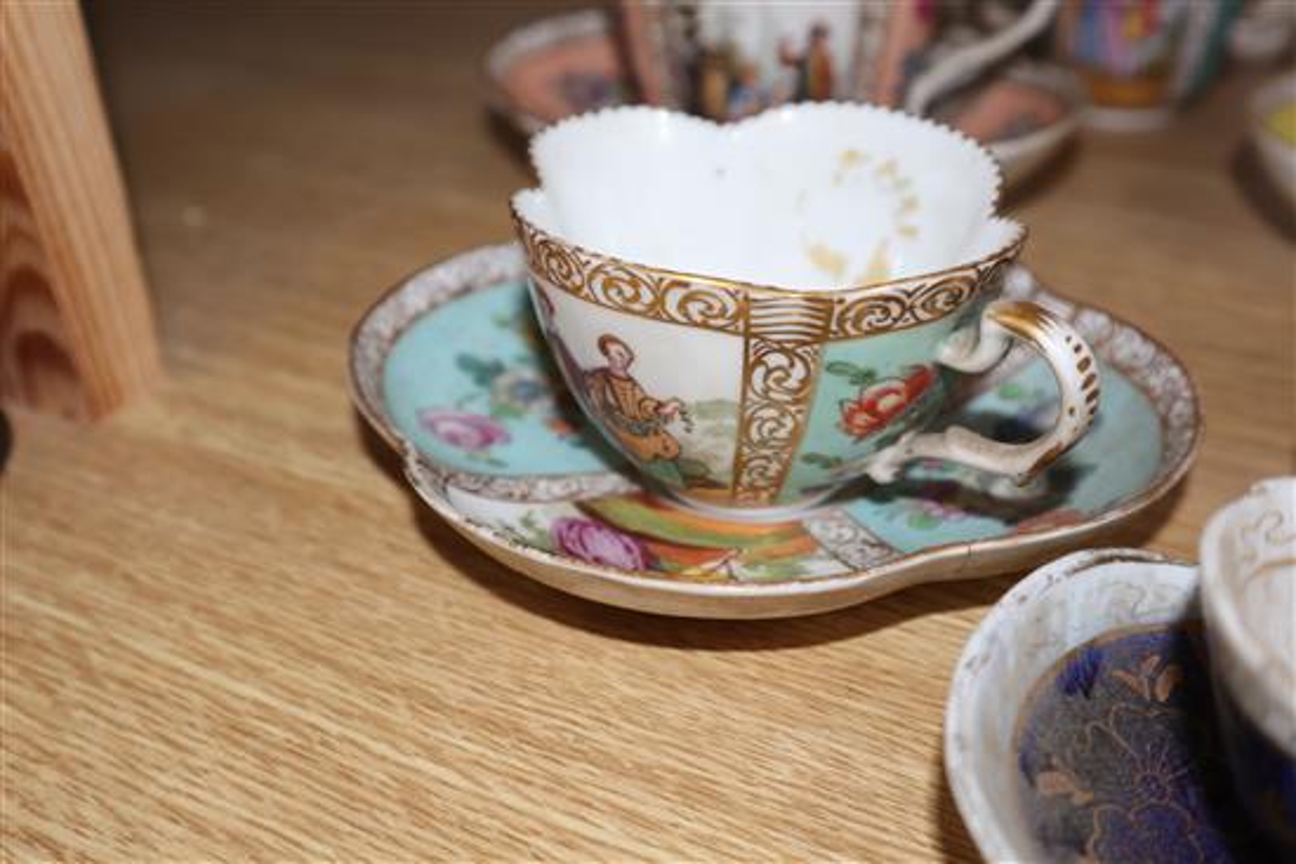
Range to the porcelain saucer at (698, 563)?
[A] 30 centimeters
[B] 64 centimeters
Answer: [A]
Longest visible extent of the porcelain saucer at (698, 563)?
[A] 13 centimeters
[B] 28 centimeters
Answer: [A]
